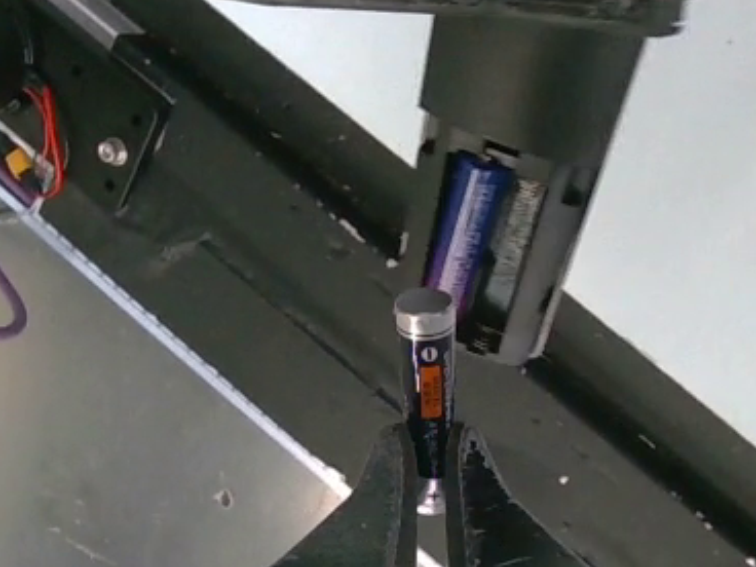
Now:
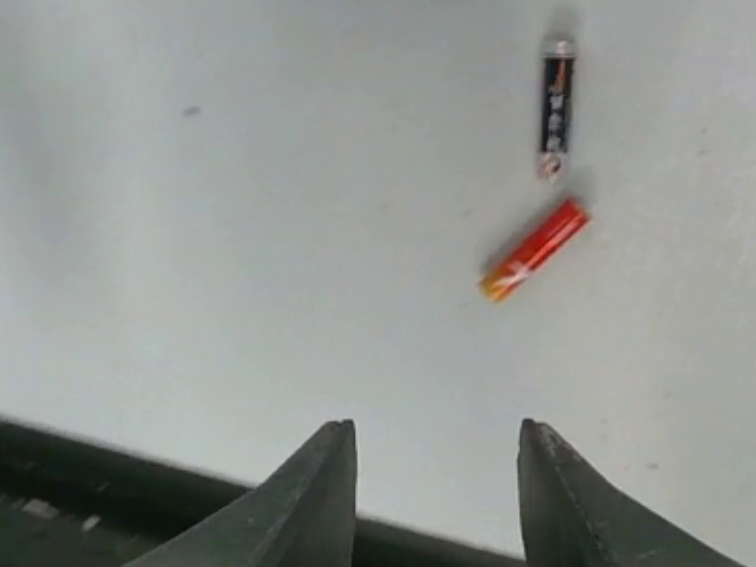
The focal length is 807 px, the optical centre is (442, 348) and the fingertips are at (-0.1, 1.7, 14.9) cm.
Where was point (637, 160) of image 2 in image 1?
out of view
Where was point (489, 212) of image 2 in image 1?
out of view
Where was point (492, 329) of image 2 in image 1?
out of view
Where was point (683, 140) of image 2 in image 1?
out of view
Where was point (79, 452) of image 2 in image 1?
[399, 201]
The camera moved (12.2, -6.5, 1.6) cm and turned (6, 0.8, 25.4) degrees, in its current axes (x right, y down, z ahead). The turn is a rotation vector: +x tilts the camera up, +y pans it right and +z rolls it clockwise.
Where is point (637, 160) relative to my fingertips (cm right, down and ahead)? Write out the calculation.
Same point in image 1: out of view, so can't triangulate
Depth by eye ≈ 25.3 cm
Right of the camera = (x - centre x) * depth / focal length = (637 - 442) * 25.3 / 807 = 6.1 cm
Down from the camera = (y - centre y) * depth / focal length = (160 - 348) * 25.3 / 807 = -5.9 cm
Offset = (right, down, depth) - fingertips = (6.1, -5.9, 25.3) - (-0.1, 1.7, 14.9) = (6.2, -7.6, 10.4) cm
Would closing now pinch that exact spot? no
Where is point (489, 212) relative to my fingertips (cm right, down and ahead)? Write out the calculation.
Same point in image 1: out of view, so can't triangulate
Depth by eye ≈ 26.9 cm
Right of the camera = (x - centre x) * depth / focal length = (489 - 442) * 26.9 / 807 = 1.6 cm
Down from the camera = (y - centre y) * depth / focal length = (212 - 348) * 26.9 / 807 = -4.5 cm
Offset = (right, down, depth) - fingertips = (1.6, -4.5, 26.9) - (-0.1, 1.7, 14.9) = (1.7, -6.2, 12.0) cm
Would closing now pinch that exact spot? no
